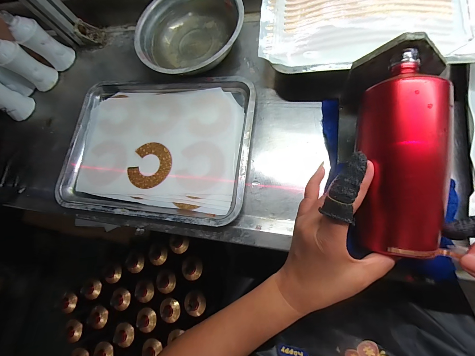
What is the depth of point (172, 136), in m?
0.40
